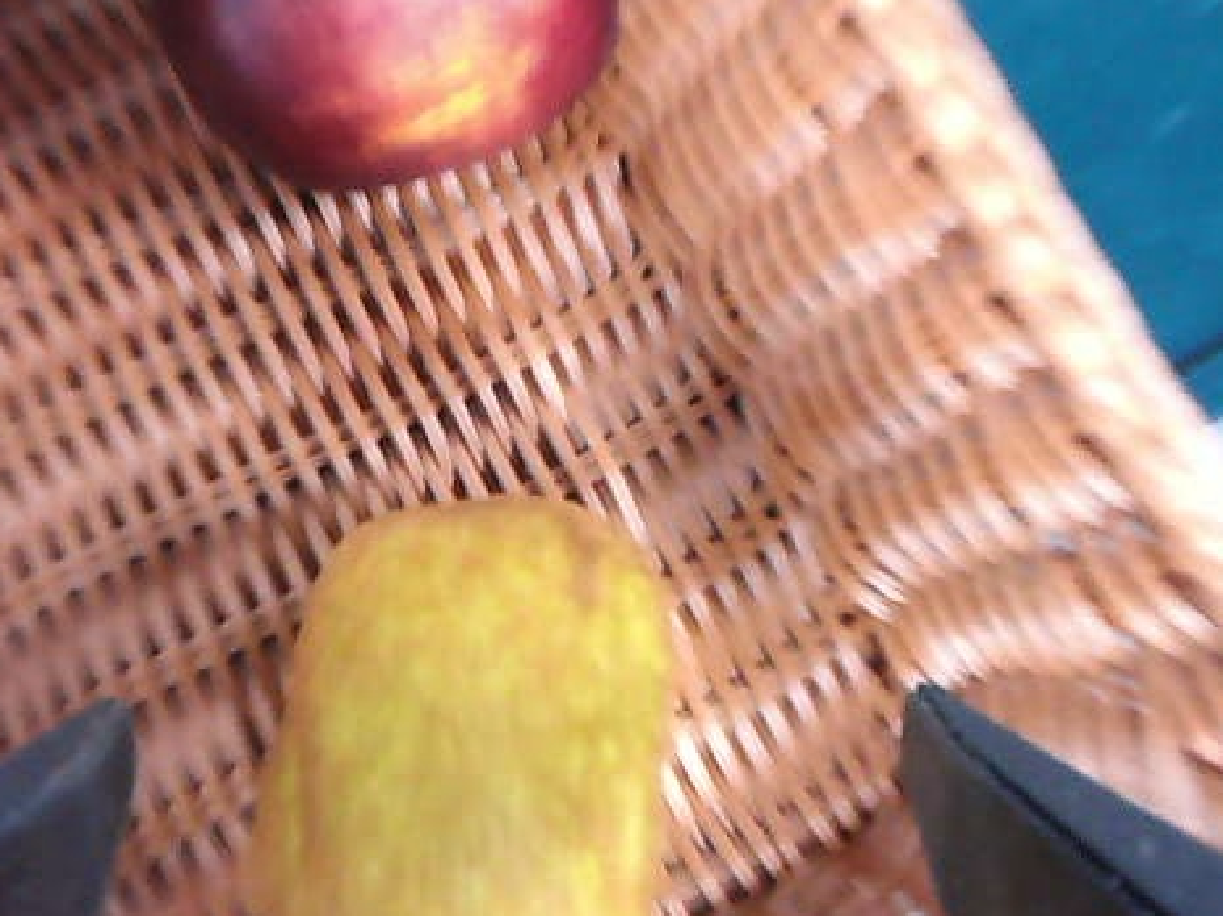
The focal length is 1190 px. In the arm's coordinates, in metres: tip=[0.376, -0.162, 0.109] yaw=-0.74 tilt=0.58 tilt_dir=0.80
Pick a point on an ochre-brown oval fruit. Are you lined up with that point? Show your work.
Ochre-brown oval fruit: pixel (465, 767)
Going straight down, the gripper lands at: (530, 723)
Gap right in the picture ≈ -0.008 m
Gap up in the picture ≈ -0.005 m
Picture right, in the arm's axes = (cos(yaw), sin(yaw)) = (cos(-0.74), sin(-0.74)) = (0.738, -0.674)
Picture up, in the arm's axes = (-sin(yaw), cos(yaw)) = (0.674, 0.738)
Move = gap right · picture right + gap up · picture up = -0.008 · (0.738, -0.674) + (-0.005) · (0.674, 0.738) = (-0.009, 0.002) m
Target = tip + move = (0.376, -0.162) + (-0.009, 0.002) = (0.367, -0.160) m
Distance to move = √((-0.009)² + 0.002²) = 0.009 m
Lined up (within 0.02 m)? 0.009 < 0.02, so yes
